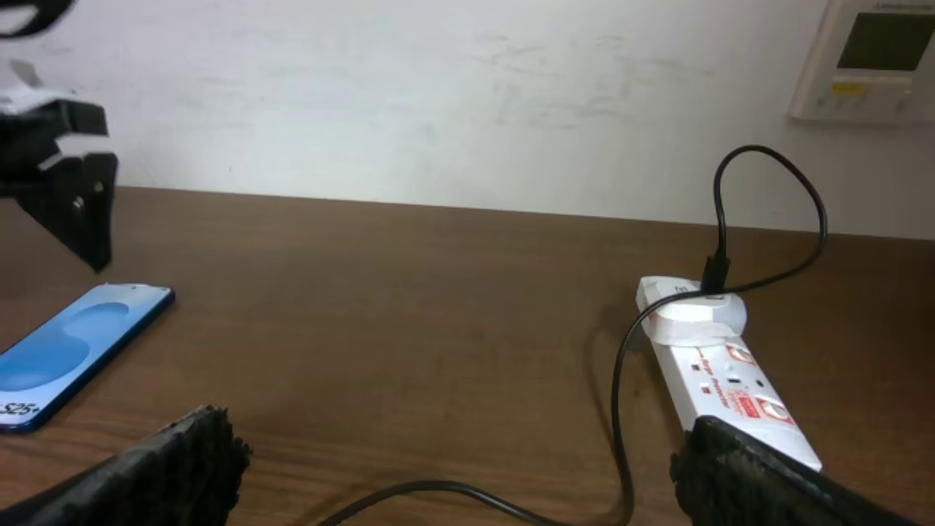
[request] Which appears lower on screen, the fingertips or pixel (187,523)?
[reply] Pixel (187,523).
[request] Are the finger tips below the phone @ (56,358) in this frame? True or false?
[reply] True.
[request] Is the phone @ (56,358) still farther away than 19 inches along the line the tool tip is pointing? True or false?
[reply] False.
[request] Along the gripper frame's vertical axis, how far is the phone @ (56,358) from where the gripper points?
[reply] 5.2 inches down.
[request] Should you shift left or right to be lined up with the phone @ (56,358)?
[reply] Left.
